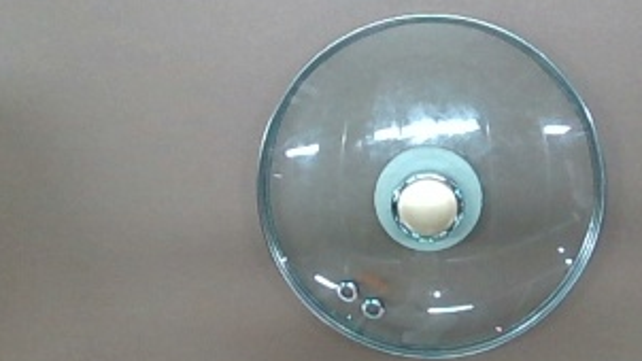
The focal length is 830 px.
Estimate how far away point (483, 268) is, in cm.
58.2
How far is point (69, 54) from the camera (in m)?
0.576
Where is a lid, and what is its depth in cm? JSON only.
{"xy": [430, 183], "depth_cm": 55.5}
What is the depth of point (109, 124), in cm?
58.2
